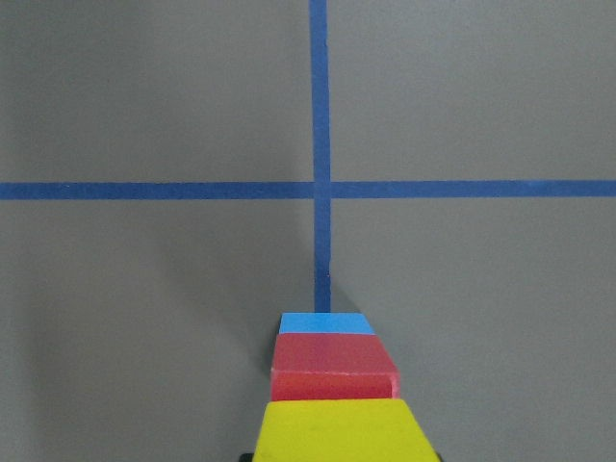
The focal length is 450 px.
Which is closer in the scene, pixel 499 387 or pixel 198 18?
pixel 198 18

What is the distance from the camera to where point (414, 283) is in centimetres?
26.8

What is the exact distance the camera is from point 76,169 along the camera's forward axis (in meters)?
0.258

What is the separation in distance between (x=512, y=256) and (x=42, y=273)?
279 millimetres

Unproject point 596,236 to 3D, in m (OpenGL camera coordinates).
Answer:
(0.173, -0.002, -0.268)

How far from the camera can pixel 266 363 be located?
0.270 meters

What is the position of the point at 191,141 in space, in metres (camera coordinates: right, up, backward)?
(-0.068, 0.053, -0.258)

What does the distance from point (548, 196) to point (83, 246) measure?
27.6cm

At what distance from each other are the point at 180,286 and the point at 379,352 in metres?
0.129

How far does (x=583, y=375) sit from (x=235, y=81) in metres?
0.276

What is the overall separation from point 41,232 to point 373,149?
0.200 m

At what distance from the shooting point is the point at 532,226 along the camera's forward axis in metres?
0.267

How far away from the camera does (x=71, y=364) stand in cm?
26.8

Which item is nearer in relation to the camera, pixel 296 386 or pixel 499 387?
pixel 296 386

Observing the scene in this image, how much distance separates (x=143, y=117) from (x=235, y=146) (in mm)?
55

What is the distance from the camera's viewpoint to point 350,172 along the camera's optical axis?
262 millimetres

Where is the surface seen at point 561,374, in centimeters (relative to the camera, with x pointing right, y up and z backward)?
(15.6, -8.8, -27.5)

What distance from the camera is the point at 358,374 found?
17.4 centimetres

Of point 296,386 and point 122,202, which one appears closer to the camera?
point 296,386

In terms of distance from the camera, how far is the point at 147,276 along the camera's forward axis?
265mm

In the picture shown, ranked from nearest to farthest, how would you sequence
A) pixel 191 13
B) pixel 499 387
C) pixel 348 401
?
pixel 348 401 < pixel 191 13 < pixel 499 387

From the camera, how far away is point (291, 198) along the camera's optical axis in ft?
0.861

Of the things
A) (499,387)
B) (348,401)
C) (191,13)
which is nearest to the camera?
(348,401)
